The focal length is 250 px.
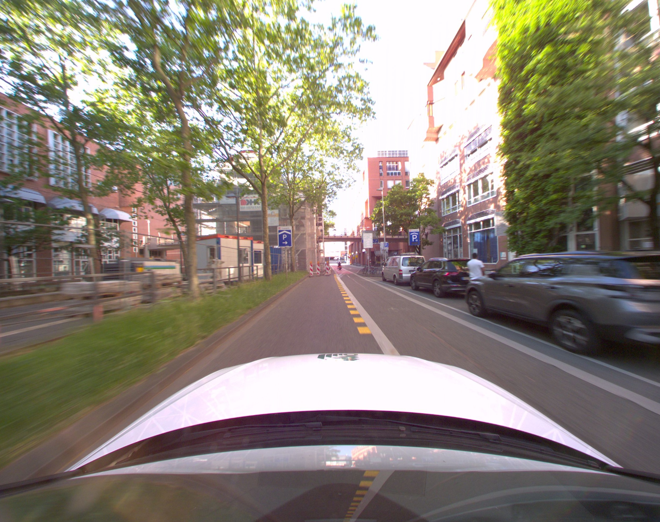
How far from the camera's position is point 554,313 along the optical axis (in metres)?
4.38

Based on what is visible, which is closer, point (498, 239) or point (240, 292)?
point (240, 292)

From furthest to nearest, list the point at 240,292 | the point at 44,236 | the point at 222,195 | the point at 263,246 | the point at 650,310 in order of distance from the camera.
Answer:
the point at 44,236 → the point at 263,246 → the point at 240,292 → the point at 222,195 → the point at 650,310

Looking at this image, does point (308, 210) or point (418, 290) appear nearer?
point (418, 290)

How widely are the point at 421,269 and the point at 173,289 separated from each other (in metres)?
10.1

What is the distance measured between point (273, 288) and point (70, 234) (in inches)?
1254

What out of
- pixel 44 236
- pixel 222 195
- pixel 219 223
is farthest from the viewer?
pixel 219 223

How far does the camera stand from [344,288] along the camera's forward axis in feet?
45.5

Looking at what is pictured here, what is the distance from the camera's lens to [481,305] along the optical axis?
6.42 m

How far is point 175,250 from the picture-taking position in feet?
156

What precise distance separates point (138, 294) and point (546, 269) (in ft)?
32.2

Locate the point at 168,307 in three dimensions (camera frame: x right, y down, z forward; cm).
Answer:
(-372, 107, 555)

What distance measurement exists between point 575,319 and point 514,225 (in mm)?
12583

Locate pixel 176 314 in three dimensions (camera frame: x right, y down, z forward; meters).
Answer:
(-3.12, 1.07, 4.86)

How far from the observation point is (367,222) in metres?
56.8

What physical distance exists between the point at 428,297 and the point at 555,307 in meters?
5.78

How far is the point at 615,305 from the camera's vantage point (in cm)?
352

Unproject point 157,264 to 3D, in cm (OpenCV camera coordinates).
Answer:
(-737, 22, 1028)

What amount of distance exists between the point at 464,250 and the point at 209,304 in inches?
918

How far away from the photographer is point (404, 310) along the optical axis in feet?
25.0

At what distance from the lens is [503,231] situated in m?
16.7

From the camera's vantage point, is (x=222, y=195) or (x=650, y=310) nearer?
(x=650, y=310)

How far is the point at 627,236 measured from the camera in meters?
10.8
